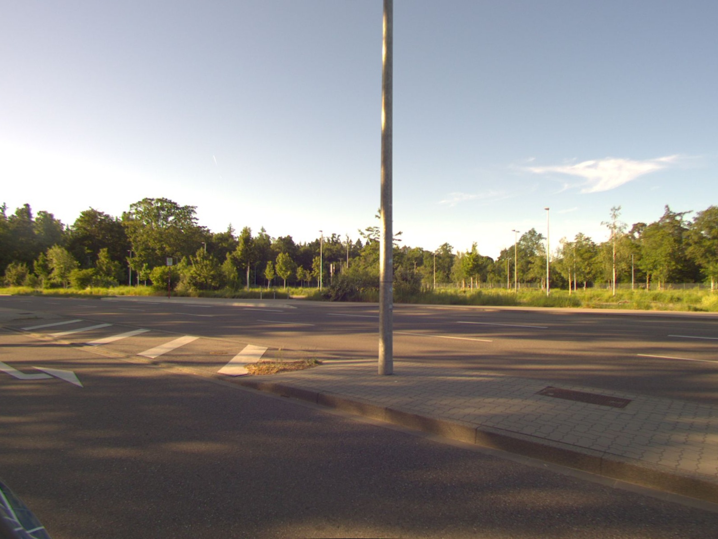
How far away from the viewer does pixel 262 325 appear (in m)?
14.7

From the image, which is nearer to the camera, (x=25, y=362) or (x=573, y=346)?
(x=25, y=362)

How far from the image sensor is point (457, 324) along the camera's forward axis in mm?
14258

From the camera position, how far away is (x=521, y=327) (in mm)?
13254

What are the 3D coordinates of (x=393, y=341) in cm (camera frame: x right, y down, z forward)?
(82, 165, 1058)

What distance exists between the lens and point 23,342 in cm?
1137

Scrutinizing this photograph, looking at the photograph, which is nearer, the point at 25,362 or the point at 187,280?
the point at 25,362

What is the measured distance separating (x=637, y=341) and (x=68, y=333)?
14.8 m

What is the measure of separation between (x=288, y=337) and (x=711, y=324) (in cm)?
1284

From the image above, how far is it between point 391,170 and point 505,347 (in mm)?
4956

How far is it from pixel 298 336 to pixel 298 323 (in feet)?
13.0

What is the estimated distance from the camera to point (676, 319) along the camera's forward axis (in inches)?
621

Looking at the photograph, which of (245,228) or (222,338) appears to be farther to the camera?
(245,228)

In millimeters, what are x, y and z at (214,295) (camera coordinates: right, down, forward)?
(-13071, 2282, 40347)

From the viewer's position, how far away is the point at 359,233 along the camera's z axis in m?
31.3

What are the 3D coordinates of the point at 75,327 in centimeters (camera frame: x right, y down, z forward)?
(-937, 187, 1469)

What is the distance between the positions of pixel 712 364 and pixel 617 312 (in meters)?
12.5

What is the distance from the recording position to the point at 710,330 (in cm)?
1235

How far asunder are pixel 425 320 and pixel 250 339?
23.0 ft

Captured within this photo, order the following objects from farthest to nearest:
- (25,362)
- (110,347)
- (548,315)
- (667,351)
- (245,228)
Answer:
(245,228) > (548,315) > (110,347) > (667,351) > (25,362)

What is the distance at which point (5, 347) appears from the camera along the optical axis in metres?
10.3

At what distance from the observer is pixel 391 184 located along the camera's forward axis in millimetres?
6300

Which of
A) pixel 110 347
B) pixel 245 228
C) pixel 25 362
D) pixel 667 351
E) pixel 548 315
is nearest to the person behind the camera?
pixel 25 362
